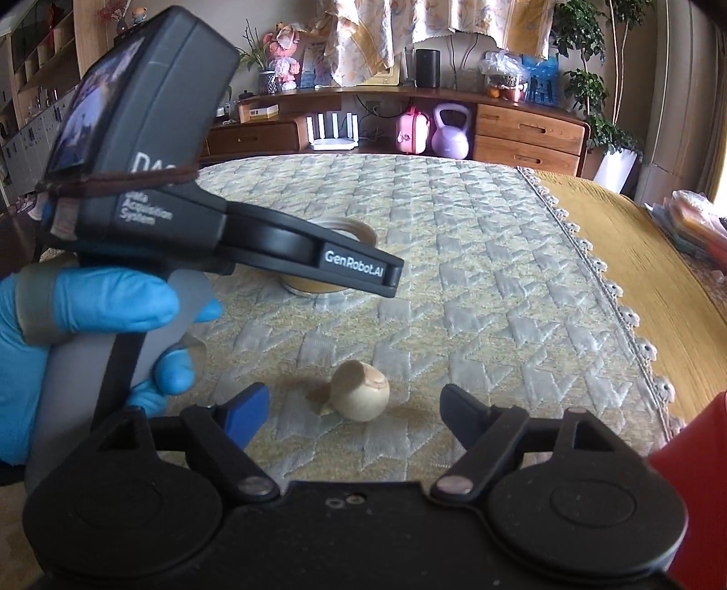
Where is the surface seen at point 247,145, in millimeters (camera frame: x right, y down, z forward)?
(-574, -858, 1555)

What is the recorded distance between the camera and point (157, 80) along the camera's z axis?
0.210 feet

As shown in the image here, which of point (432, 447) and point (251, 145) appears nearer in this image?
point (432, 447)

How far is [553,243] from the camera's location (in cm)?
27.6

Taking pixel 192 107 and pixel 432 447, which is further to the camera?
pixel 432 447

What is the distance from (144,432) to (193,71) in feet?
0.33

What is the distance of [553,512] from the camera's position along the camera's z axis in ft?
0.14

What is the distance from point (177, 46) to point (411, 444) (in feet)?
0.59

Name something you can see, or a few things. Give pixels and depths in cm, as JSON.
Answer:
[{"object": "blue glove", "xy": [113, 295], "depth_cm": 8.0}]

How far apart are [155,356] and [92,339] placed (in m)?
0.03

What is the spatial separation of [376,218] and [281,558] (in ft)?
0.98

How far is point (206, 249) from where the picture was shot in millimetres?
103

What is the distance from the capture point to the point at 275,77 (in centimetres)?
141.8

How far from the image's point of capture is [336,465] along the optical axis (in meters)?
0.14

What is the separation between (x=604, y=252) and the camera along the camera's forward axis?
0.879 ft

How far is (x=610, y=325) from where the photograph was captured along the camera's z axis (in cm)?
19.6

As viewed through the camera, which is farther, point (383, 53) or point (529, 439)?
point (383, 53)

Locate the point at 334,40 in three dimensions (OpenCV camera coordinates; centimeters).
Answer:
(-11.1, -129.3, 124.1)
